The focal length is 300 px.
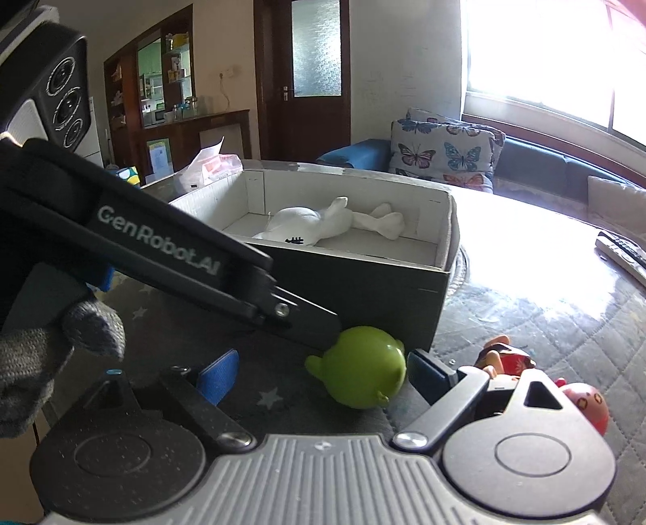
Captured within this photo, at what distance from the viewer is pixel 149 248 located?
2.44 inches

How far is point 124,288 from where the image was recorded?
283 millimetres

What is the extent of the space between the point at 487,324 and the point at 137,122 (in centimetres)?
491.9

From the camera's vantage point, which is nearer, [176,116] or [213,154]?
[213,154]

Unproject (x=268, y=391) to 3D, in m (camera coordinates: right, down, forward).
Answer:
(-0.036, 0.075, 0.186)

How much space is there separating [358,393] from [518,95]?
2.819 m

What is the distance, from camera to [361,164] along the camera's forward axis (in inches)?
54.27

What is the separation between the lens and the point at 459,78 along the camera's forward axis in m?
1.482

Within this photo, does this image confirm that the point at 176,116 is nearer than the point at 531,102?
No

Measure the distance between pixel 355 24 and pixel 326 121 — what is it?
87.3 cm

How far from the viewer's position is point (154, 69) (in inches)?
119.67

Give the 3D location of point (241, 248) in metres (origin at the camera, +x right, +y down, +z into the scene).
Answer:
(-0.021, -0.008, 0.076)

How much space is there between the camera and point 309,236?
30.0cm

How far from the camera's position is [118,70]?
2.821m

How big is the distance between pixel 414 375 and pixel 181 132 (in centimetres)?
233.6

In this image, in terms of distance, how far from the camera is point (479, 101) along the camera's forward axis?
188.2 cm

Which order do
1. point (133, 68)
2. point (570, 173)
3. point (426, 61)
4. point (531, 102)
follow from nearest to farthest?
1. point (570, 173)
2. point (426, 61)
3. point (531, 102)
4. point (133, 68)

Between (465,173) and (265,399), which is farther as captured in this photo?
(465,173)

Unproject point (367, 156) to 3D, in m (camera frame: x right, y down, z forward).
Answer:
(0.226, -0.620, 1.431)

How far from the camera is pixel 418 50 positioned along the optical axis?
4.885 feet

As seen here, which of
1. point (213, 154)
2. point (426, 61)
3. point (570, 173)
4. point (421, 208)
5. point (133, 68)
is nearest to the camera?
point (421, 208)

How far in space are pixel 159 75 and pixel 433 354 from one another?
16.325ft

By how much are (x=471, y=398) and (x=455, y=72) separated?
2.126 meters
